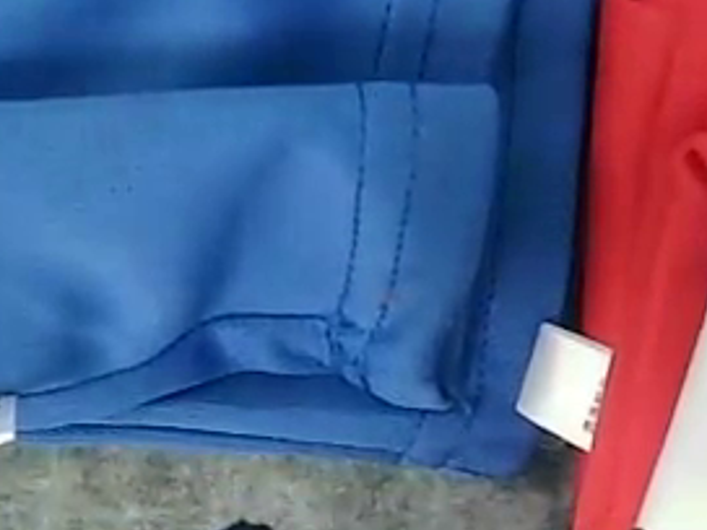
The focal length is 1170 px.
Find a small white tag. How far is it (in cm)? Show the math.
Location: (570, 365)
Edge pixels: (552, 432), (581, 335)
Size in pixels = sqrt((581 - 552)**2 + (432 - 335)**2) = 101 px
Actual size ~ 1.5 cm
Distance = focal length * actual size / size in pixels = 1170 * 1.5 / 101 = 17.4 cm
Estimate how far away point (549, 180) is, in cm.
17.2
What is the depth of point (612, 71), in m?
0.161
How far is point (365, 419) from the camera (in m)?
0.179
